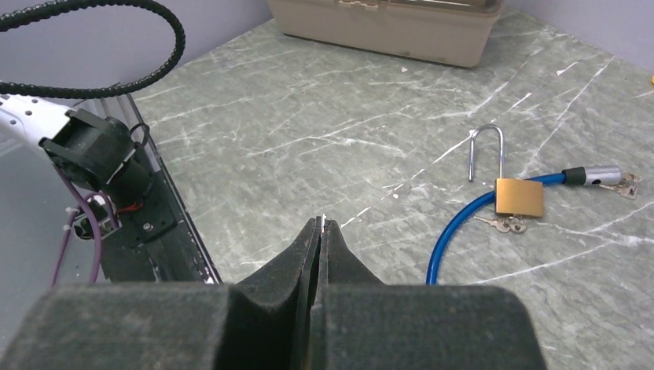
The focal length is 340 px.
**Of the spot at column 343, row 229 and the spot at column 87, row 63, which one is farther from the camera? Reply in plain English.**
Of the spot at column 87, row 63 and the spot at column 343, row 229, the one sitting further away is the spot at column 87, row 63.

**I'm trying to figure out if the spot at column 338, row 184 or the spot at column 505, row 214 is closer to the camera. Which? Reply in plain English.**
Comparing the spot at column 338, row 184 with the spot at column 505, row 214, the nearer to the camera is the spot at column 505, row 214.

**I'm wondering how far the spot at column 646, row 23 is from the spot at column 81, row 232. Reply in plain English.**
Measured in 3D, the distance from the spot at column 81, row 232 to the spot at column 646, row 23 is 898 millimeters.

**For the log: distance between the spot at column 343, row 229 and the spot at column 338, row 184? Reply in plain English.**
The spot at column 338, row 184 lies at a distance from the spot at column 343, row 229 of about 73 millimeters.

**Could you estimate how far the spot at column 394, row 166 is from the camera? Reply in plain English.**
The image puts the spot at column 394, row 166 at a depth of 500 millimeters.

**What's the range from the camera to the spot at column 646, row 23? Reply in plain English.**
From the lens, the spot at column 646, row 23 is about 490 millimeters away.

**How far back from the lens is the spot at column 81, row 232? Reply in plain English.**
The spot at column 81, row 232 is at a depth of 515 millimeters.

